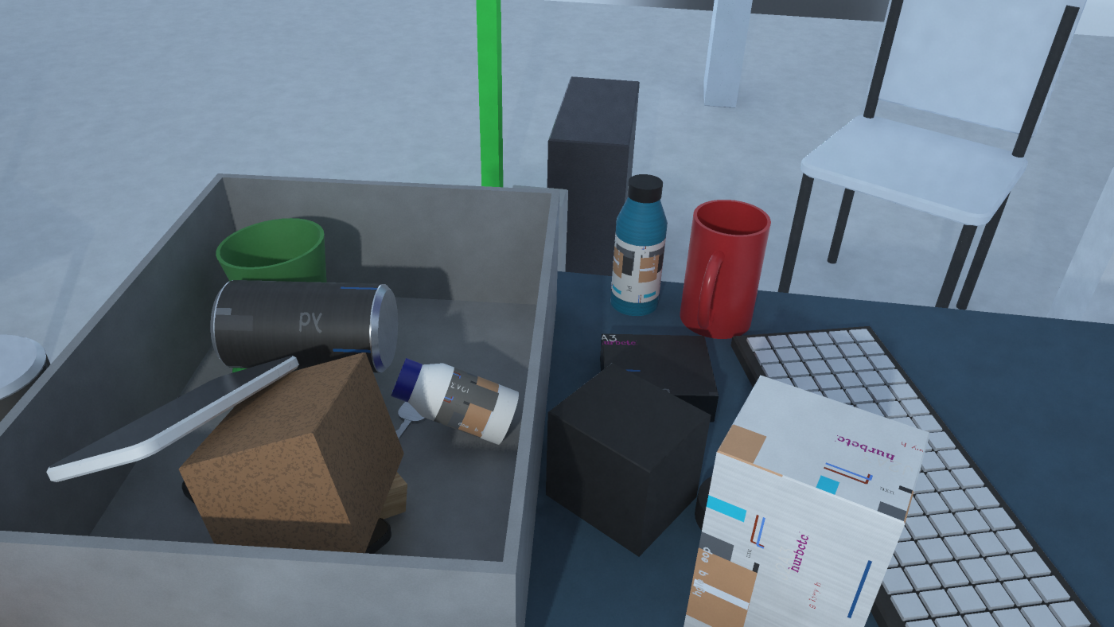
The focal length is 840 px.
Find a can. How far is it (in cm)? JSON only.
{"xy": [303, 322], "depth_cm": 59.4}
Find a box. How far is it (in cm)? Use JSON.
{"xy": [625, 456], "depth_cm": 52.1}
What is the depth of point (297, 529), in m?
0.448
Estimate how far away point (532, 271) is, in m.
0.766
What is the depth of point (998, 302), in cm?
236.9
